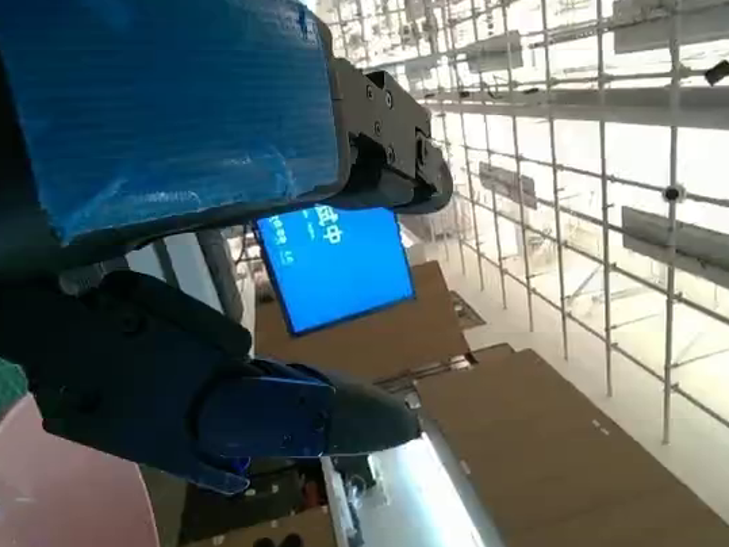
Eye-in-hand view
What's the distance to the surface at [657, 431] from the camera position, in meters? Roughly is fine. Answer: 3.13 m
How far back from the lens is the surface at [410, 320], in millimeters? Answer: 3667 mm
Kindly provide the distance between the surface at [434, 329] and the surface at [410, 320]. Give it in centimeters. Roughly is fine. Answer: 18 cm
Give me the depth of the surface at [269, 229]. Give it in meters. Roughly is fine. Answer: 1.23 m
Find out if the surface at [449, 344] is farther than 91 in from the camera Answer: yes
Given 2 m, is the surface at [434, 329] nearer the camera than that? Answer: no
